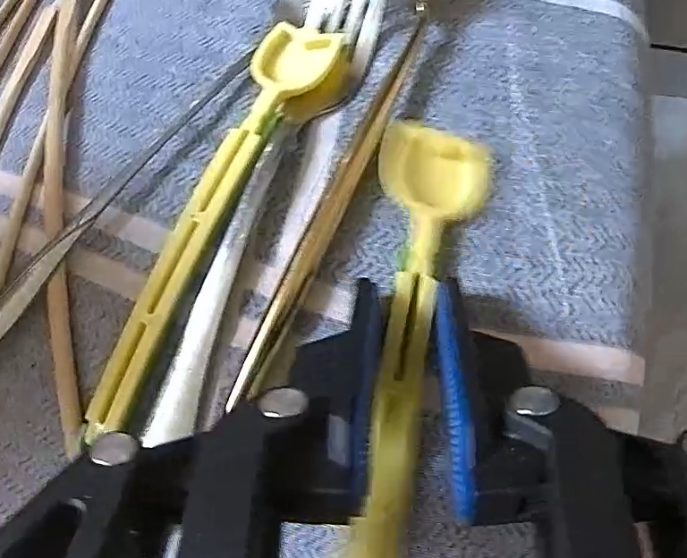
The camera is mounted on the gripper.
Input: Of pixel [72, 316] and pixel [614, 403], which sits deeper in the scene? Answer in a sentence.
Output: Of pixel [72, 316] and pixel [614, 403], the more distant from the viewpoint is pixel [72, 316].
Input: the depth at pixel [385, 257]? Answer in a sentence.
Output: The z-distance from the camera to pixel [385, 257] is 5.3 inches.
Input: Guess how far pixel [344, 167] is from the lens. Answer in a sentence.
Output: Seen from the camera, pixel [344, 167] lies at a depth of 5.5 inches.
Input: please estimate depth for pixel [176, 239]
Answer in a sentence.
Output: The distance from the camera to pixel [176, 239] is 5.4 inches.
